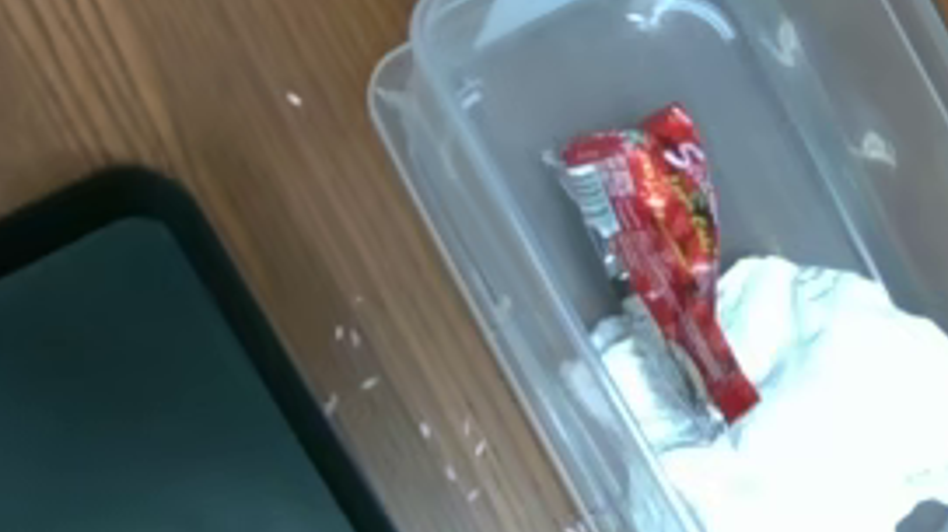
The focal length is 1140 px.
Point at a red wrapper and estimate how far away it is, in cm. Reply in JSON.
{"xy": [634, 169], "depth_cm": 46.5}
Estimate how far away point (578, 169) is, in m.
0.467
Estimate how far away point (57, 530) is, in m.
0.404
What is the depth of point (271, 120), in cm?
44.5
